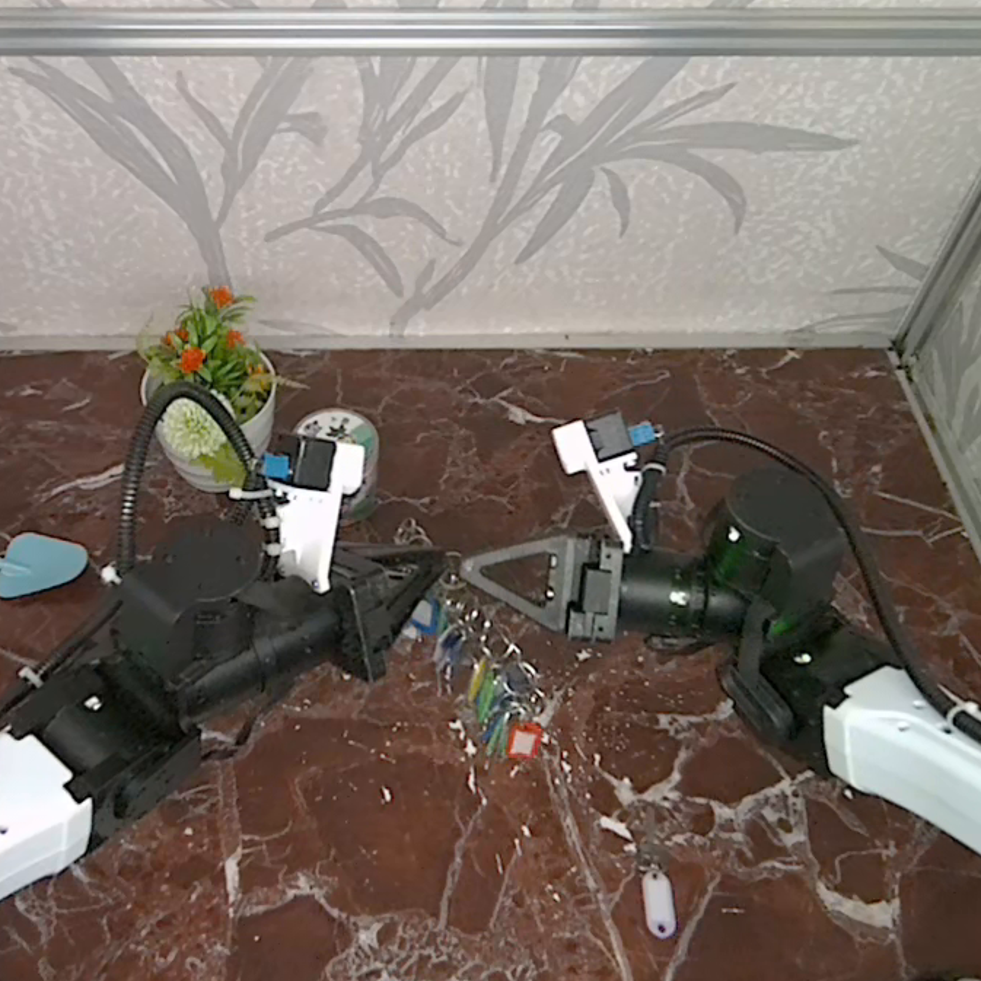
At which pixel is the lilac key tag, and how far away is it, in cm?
(659, 901), 84.9 cm
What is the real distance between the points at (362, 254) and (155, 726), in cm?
73.2
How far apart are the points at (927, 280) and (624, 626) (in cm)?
76.6
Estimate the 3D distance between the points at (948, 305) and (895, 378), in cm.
9.6
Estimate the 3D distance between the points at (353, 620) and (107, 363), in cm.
69.6
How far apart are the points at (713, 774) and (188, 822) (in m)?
0.45
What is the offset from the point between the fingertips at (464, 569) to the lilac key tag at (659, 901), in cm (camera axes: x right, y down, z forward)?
16.7, 27.8, 12.5
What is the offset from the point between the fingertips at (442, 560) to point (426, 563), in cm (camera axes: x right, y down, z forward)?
-1.2, 0.0, -1.3
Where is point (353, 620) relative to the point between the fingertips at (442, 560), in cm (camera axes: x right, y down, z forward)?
-5.9, 2.5, -8.6
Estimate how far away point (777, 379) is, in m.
1.21
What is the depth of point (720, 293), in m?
1.25
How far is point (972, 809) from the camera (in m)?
0.53
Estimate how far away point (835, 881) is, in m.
0.86
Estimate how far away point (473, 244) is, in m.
1.19
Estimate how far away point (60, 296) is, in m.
1.24
